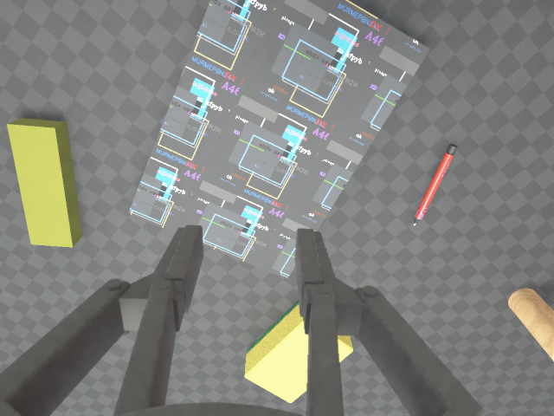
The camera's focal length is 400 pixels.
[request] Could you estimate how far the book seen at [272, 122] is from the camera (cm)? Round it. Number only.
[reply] 34
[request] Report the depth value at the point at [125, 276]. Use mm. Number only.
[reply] 424
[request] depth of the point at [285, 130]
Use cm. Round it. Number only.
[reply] 34
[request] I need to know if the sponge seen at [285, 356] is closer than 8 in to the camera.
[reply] no
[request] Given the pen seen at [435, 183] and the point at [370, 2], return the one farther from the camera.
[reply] pen seen at [435, 183]
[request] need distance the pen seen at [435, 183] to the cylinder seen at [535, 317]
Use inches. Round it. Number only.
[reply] 7
